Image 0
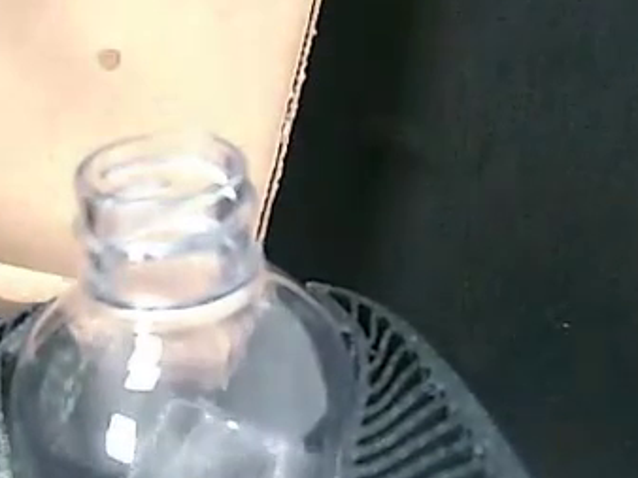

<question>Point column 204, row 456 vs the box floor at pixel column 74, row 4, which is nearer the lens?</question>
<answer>point column 204, row 456</answer>
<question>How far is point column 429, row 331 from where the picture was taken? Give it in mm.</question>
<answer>215 mm</answer>
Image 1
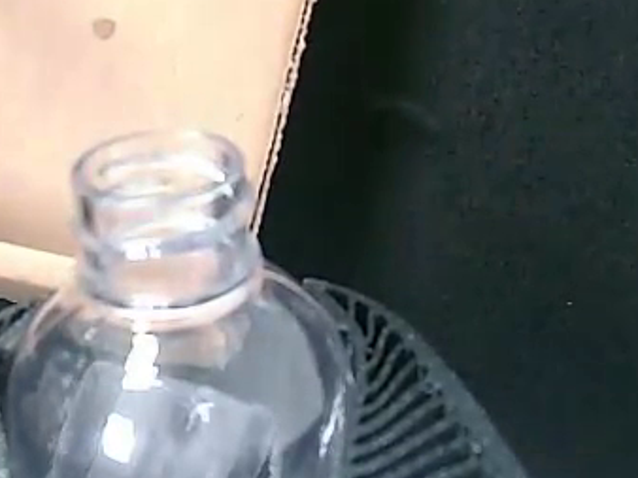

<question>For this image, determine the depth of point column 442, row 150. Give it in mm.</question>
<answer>220 mm</answer>
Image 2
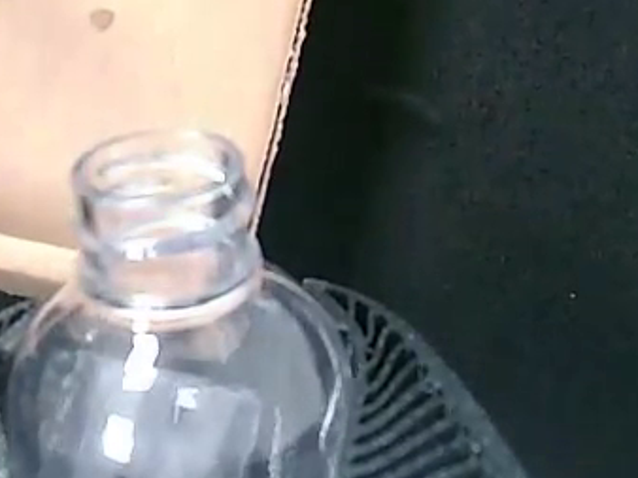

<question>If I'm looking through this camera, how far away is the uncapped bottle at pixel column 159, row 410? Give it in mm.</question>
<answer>101 mm</answer>
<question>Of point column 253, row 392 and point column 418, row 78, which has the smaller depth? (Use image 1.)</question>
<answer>point column 253, row 392</answer>
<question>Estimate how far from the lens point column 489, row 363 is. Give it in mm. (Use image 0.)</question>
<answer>214 mm</answer>
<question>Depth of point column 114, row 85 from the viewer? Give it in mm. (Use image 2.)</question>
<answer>214 mm</answer>
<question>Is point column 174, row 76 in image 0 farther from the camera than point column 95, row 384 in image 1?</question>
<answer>yep</answer>
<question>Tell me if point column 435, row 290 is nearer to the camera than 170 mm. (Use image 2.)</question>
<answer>nope</answer>
